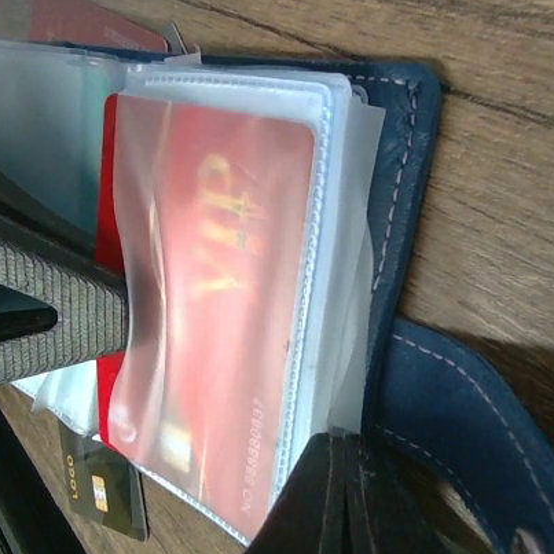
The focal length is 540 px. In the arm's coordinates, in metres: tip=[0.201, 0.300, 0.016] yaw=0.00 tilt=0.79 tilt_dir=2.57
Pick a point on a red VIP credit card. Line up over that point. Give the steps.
Red VIP credit card: at (211, 238)
Where the gripper would land: (361, 457)
Error right in the image ≈ -0.025 m
Error up in the image ≈ 0.040 m
Image right, in the arm's axes = (cos(yaw), sin(yaw)) = (cos(0.00), sin(0.00)) = (1.000, 0.000)
Image up, in the arm's axes = (-sin(yaw), cos(yaw)) = (0.000, 1.000)
Move = error right · image right + error up · image up = -0.025 · (1.000, 0.000) + 0.040 · (0.000, 1.000) = (-0.025, 0.040) m
Goal = tip + move = (0.201, 0.300) + (-0.025, 0.040) = (0.176, 0.340) m
Length of the move = √((-0.025)² + 0.040²) = 0.047 m
Lined up before moving (within 0.02 m)? 0.047 ≥ 0.02, so no
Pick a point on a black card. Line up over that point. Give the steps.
Black card: at (105, 485)
Where the gripper would land: (361, 457)
Error right in the image ≈ -0.103 m
Error up in the image ≈ -0.037 m
Image right, in the arm's axes = (cos(yaw), sin(yaw)) = (cos(0.00), sin(0.00)) = (1.000, 0.000)
Image up, in the arm's axes = (-sin(yaw), cos(yaw)) = (0.000, 1.000)
Move = error right · image right + error up · image up = -0.103 · (1.000, 0.000) + (-0.037) · (0.000, 1.000) = (-0.103, -0.037) m
Goal = tip + move = (0.201, 0.300) + (-0.103, -0.037) = (0.098, 0.263) m
Length of the move = √((-0.103)² + (-0.037)²) = 0.109 m
Lined up before moving (within 0.02 m)? 0.109 ≥ 0.02, so no
